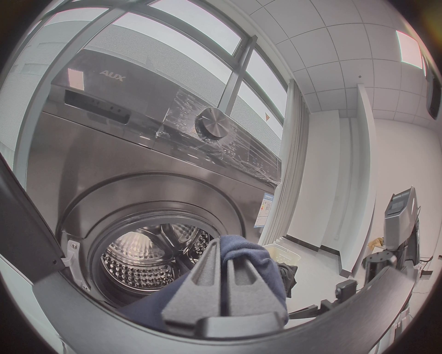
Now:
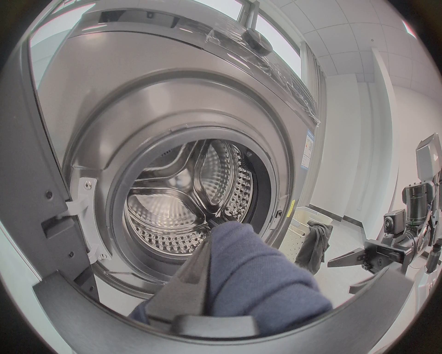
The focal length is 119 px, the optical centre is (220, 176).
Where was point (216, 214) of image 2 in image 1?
[184, 251]
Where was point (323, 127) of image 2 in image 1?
[302, 162]
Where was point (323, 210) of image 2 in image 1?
[300, 240]
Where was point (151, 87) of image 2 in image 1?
[112, 187]
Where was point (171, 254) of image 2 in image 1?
[136, 288]
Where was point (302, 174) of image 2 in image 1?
[255, 232]
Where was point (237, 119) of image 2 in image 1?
[185, 204]
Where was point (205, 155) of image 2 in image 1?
hidden
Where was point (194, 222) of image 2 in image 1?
[162, 257]
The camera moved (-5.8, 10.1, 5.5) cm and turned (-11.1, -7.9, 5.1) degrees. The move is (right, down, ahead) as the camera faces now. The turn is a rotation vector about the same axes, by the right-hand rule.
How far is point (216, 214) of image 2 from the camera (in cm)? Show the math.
Match in image 1: (184, 251)
Lens distortion: too large to triangulate
Depth by eye ~ 56.8 cm
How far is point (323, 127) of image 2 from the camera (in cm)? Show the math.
Match in image 1: (302, 162)
Lens distortion: too large to triangulate
Depth by eye ~ 166.6 cm
